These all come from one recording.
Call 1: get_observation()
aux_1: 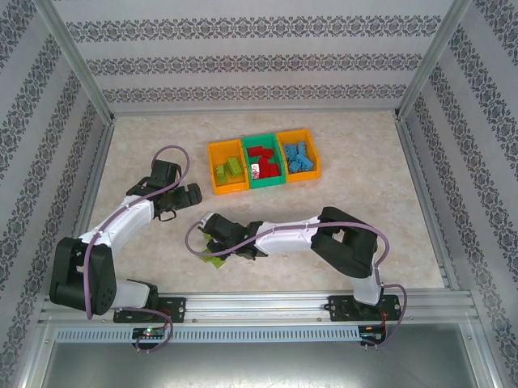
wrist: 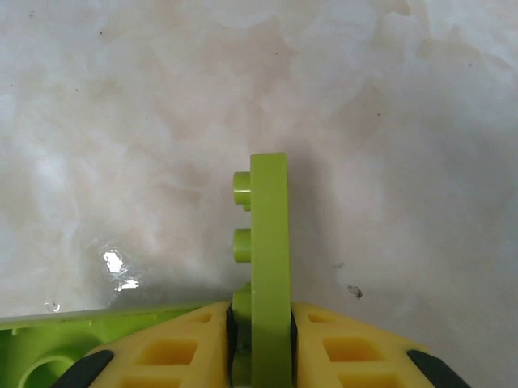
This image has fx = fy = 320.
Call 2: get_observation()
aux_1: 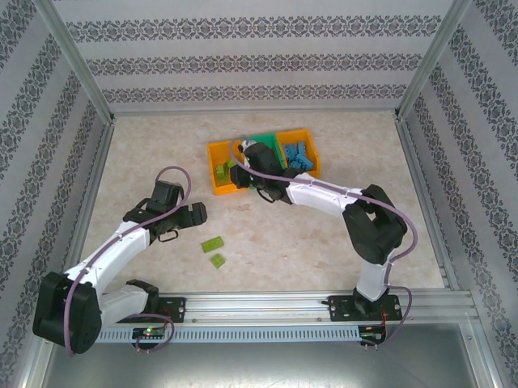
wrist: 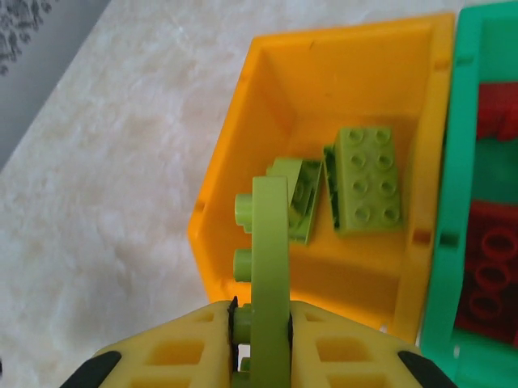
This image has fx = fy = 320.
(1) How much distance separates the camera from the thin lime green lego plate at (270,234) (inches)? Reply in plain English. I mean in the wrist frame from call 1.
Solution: 3.2 inches or so.
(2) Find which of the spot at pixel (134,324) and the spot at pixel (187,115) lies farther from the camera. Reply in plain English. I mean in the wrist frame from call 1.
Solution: The spot at pixel (187,115) is deeper.
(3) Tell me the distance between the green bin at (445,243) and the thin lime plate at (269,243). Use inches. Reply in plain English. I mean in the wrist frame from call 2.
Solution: Estimated: 3.3 inches.
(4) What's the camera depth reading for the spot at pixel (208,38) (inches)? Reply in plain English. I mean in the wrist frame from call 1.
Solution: 4.9 inches, roughly.
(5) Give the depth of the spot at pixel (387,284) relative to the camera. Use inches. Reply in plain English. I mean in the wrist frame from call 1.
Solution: Roughly 4.1 inches.
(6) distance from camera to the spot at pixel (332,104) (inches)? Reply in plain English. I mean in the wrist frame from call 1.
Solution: Looks like 4.6 inches.
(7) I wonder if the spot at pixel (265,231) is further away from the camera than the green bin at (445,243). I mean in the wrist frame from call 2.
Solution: No
